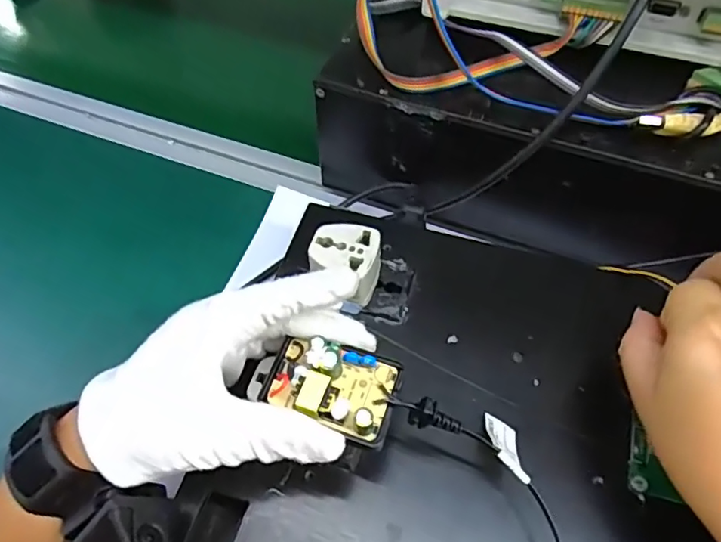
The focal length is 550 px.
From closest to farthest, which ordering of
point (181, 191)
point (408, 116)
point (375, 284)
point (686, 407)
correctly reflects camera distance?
1. point (686, 407)
2. point (375, 284)
3. point (408, 116)
4. point (181, 191)

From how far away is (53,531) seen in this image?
0.846 feet

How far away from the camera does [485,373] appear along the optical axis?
1.021ft

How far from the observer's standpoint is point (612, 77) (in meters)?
0.43

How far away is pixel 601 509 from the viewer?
27.4 cm

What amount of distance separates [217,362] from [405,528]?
121mm

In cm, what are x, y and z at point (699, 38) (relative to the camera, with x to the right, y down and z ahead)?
(21.3, -14.6, 35.1)

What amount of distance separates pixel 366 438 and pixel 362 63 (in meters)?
0.25

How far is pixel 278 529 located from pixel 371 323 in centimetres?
12.0

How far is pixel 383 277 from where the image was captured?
0.34 meters

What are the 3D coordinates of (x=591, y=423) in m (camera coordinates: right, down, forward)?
(0.121, 0.080, 0.295)

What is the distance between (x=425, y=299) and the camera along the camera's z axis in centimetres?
33.5

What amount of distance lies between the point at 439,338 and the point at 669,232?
17.7 centimetres

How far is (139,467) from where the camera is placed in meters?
0.24

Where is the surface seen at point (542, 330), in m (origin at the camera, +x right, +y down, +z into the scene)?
(0.105, 0.034, 0.322)

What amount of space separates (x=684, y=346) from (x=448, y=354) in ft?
0.40

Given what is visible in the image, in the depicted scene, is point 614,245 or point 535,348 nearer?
point 535,348

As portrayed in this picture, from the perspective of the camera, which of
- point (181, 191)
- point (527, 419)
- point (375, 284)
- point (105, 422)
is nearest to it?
point (105, 422)

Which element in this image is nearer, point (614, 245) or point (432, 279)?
point (432, 279)

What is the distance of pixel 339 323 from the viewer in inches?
10.08

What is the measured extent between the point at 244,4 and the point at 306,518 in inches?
28.35

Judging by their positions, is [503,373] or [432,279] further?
[432,279]

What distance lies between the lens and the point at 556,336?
0.32 m
